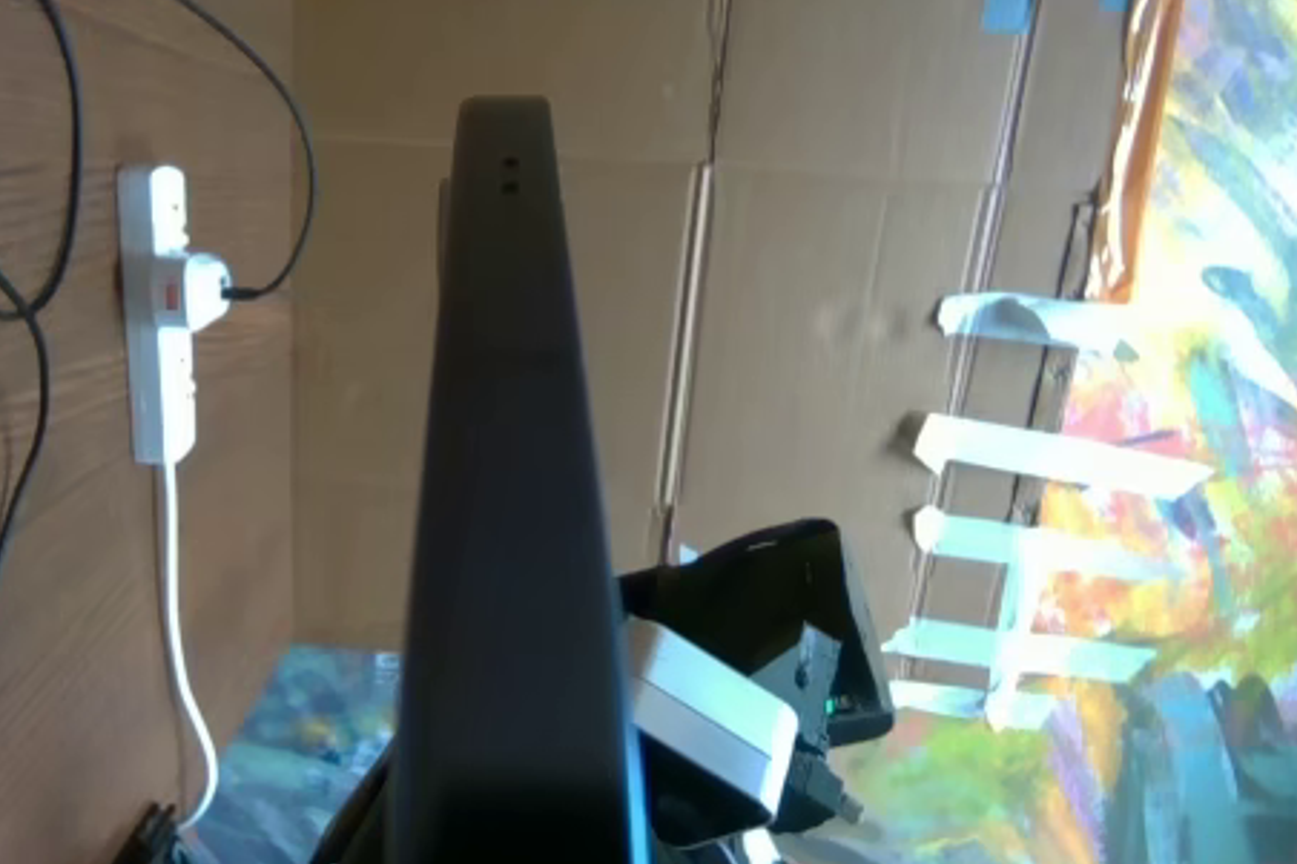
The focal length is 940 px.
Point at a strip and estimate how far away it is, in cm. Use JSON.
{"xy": [1071, 460], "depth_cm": 105.5}
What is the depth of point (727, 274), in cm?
100.5
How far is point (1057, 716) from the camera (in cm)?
115.3
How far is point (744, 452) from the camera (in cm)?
106.0
